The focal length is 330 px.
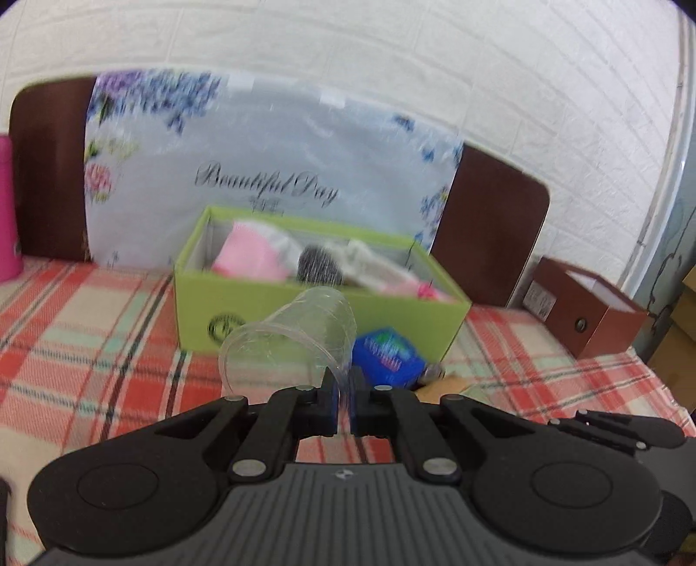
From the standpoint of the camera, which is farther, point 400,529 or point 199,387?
point 199,387

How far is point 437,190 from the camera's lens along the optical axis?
1.342 feet

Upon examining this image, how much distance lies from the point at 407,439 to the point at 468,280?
18.73 inches

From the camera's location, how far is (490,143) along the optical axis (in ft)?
1.340

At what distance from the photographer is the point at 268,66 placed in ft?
0.990

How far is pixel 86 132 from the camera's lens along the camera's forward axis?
0.257 meters

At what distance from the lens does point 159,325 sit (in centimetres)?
29.2

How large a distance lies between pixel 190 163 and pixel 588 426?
1.482 ft

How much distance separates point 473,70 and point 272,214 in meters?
0.344

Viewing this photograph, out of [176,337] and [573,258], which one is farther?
[573,258]

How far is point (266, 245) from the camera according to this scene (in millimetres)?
313

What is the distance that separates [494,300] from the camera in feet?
1.775

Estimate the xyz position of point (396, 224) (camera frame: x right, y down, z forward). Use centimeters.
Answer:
(7.2, -9.4, 42.2)

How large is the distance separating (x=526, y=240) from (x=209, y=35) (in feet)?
1.848

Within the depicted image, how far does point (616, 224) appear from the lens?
21.86 inches

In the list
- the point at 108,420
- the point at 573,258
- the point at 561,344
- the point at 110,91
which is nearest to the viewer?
the point at 108,420

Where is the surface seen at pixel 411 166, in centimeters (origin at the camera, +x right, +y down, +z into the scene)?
(8.7, -16.4, 38.4)

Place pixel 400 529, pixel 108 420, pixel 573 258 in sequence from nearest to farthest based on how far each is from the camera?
pixel 400 529 → pixel 108 420 → pixel 573 258

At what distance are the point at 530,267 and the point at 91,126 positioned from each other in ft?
2.430

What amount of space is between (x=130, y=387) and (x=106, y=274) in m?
0.196

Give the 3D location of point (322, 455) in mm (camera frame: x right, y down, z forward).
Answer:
(-16, 124, 228)

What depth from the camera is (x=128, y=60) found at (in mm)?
245
